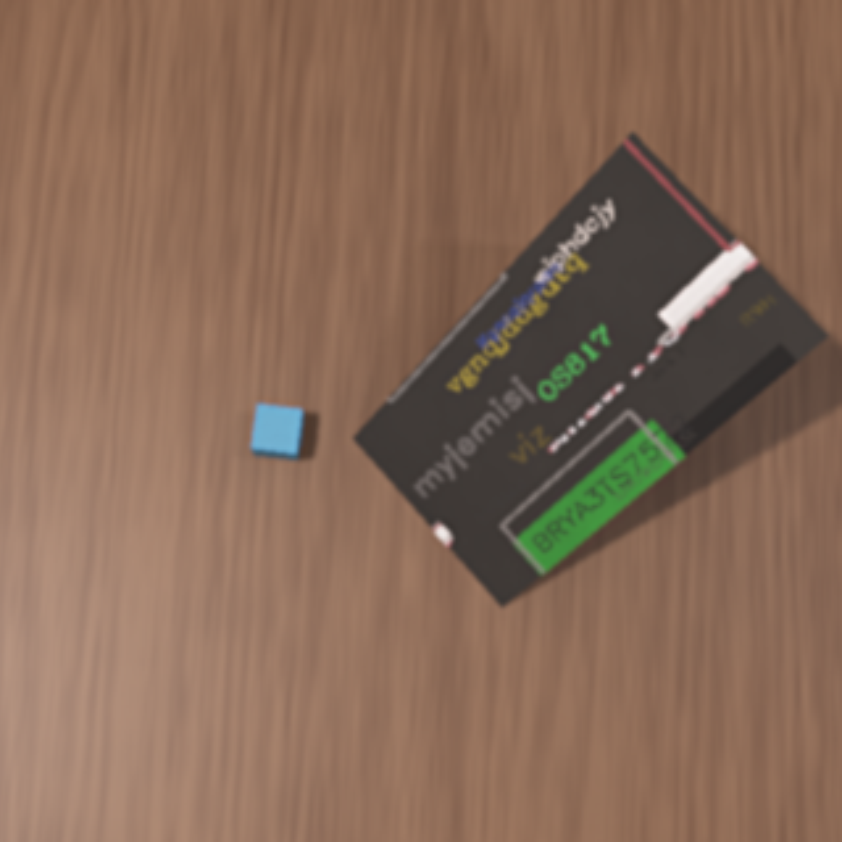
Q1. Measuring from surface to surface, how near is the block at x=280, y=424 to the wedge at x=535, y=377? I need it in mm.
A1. 20

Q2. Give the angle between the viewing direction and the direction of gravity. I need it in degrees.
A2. 11

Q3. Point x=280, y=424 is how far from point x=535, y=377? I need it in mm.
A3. 106

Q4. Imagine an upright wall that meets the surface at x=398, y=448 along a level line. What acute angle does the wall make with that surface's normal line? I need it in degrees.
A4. 47

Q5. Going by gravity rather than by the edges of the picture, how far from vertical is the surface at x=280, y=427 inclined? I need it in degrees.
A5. 90

